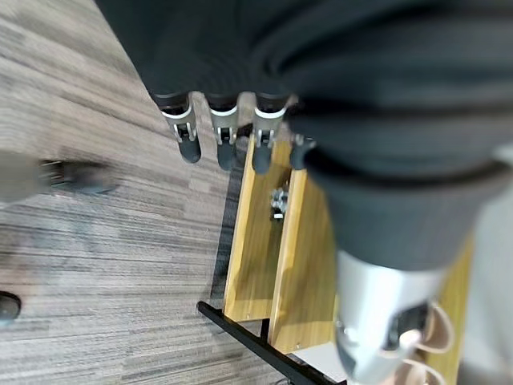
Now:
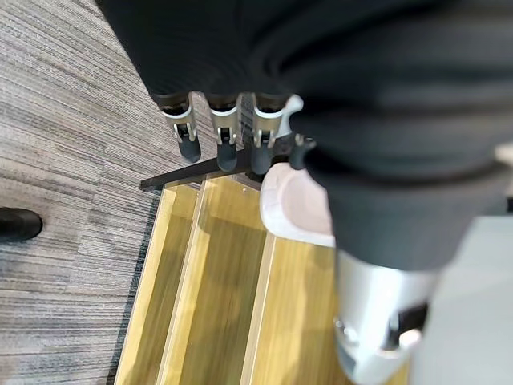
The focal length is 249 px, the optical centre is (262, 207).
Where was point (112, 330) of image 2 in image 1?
[214, 250]
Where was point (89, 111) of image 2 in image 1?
hidden
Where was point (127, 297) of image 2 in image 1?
[222, 226]
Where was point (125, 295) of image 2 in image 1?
[221, 224]
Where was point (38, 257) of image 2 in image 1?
[166, 189]
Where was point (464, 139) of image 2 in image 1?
on the gripper
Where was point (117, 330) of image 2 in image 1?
[217, 250]
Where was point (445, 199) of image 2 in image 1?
on the gripper
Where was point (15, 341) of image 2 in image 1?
[155, 251]
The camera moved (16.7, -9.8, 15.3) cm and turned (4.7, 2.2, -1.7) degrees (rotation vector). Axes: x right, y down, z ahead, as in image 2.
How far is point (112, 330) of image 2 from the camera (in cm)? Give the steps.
Same point in image 1: (214, 250)
Lens distortion: small
With the camera's turn undone = (214, 250) rotated by (-4.7, -2.2, 1.7) degrees = (201, 270)
Parallax in x = 201 - 112 = 89 px
Pixels from centre = 201 - 262 = -61 px
Depth = (focal length · move right - pixels from centre · move ahead) / parallax = (249 · 16.7 - (-61) · 15.3) / 89 = (4158.3 - (-933.3)) / 89 = 5091.6 / 89 = 57.2 cm
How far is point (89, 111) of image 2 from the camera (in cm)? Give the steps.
Same point in image 1: hidden, so can't triangulate
Depth ≈ 54.1 cm
